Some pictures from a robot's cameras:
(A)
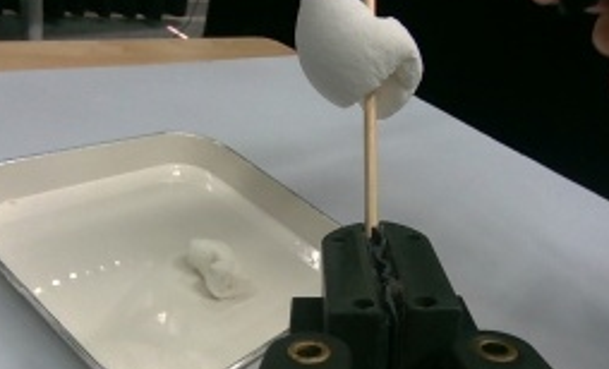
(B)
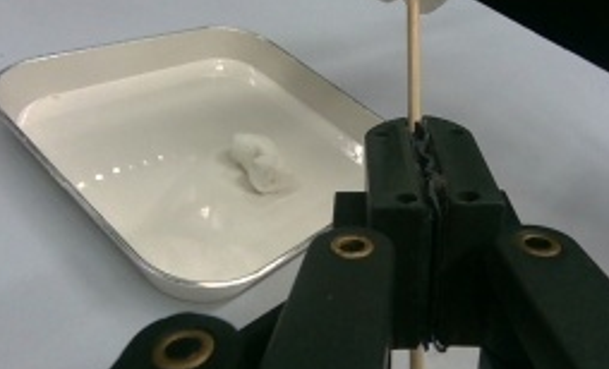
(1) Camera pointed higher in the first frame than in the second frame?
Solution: yes
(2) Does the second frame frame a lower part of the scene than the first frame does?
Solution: yes
